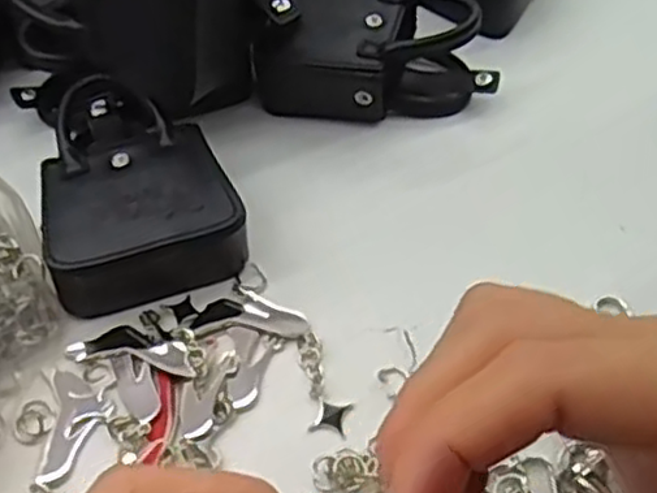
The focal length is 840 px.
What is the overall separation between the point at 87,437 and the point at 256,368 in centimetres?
6.6

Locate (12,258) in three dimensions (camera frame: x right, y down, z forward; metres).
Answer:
(-0.121, 0.004, 0.324)

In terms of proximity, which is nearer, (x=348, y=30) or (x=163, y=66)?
(x=163, y=66)

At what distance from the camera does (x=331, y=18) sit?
395 millimetres

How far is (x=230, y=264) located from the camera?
0.34 m

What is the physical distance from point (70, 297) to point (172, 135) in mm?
78

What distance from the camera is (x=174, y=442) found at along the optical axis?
0.30 metres

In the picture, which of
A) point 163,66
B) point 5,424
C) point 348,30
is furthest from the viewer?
point 348,30

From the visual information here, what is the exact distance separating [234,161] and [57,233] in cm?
9.9

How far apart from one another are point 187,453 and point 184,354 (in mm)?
38

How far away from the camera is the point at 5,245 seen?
32.3 centimetres

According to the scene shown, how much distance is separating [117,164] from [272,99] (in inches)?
3.66

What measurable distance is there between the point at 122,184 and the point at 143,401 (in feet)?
0.28

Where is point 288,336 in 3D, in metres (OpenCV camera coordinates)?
(-0.016, 0.035, 0.332)

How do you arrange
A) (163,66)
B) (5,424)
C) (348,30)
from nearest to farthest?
(5,424) → (163,66) → (348,30)

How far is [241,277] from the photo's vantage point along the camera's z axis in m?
0.35

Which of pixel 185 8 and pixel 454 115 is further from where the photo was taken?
pixel 454 115

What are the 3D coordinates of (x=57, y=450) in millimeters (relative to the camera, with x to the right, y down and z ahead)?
(-97, 73, 303)

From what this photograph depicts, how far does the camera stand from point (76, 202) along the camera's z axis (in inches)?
12.98

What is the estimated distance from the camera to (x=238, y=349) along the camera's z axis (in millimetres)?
327

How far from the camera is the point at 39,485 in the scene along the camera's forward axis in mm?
295

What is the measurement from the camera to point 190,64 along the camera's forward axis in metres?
0.34
